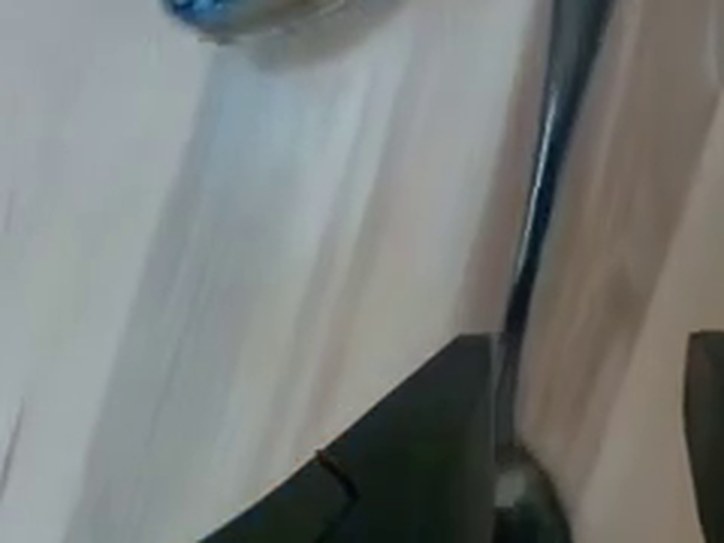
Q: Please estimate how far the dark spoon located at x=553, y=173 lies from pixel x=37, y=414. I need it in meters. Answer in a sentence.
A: My estimate is 0.101 metres.
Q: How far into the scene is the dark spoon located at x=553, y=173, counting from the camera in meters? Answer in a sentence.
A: It's about 0.167 metres away.
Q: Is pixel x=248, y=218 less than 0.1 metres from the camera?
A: no
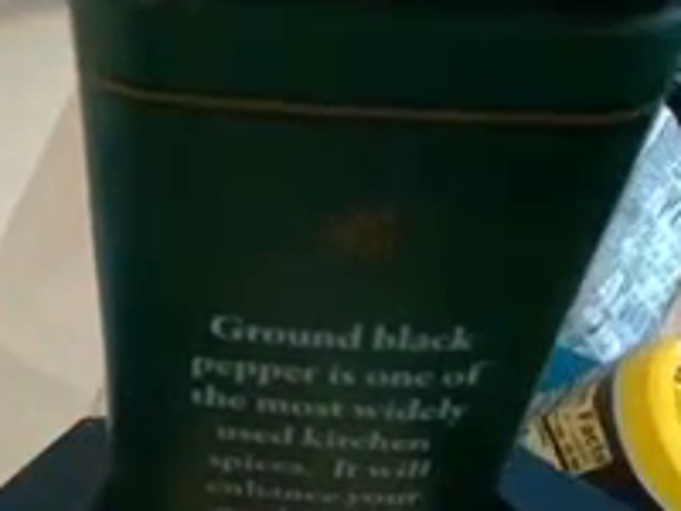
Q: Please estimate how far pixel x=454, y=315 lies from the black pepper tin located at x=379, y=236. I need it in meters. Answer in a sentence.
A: My estimate is 0.008 metres.
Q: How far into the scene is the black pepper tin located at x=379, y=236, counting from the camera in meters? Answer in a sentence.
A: It's about 0.062 metres away.
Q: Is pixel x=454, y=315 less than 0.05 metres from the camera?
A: no
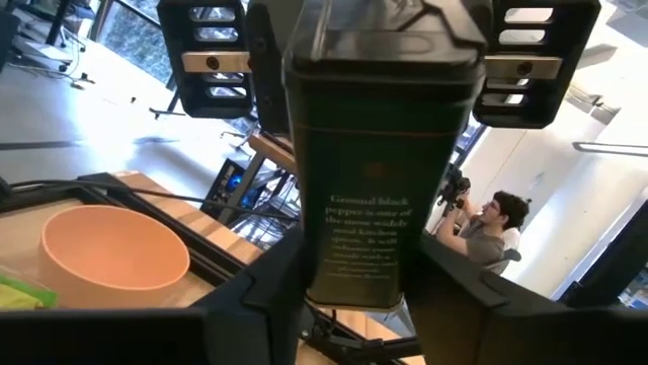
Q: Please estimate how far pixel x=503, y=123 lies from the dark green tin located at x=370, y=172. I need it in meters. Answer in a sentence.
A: My estimate is 0.131 metres.
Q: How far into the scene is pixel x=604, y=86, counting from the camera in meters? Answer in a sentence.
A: It's about 3.722 metres away.
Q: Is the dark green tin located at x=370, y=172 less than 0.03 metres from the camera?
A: no
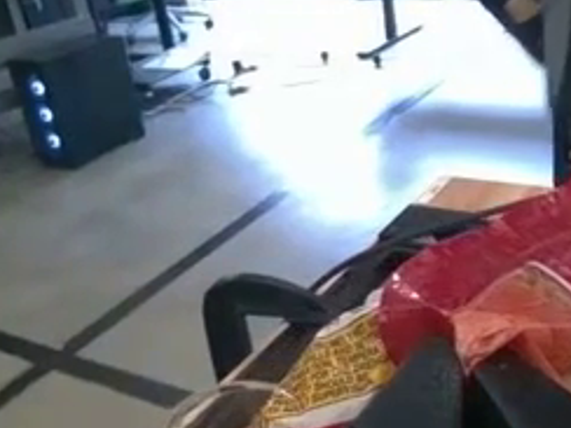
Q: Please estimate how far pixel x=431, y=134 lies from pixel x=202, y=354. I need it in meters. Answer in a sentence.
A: My estimate is 1.636 metres.
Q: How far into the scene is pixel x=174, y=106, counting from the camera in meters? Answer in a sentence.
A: It's about 4.203 metres away.
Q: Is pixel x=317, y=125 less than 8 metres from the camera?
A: yes
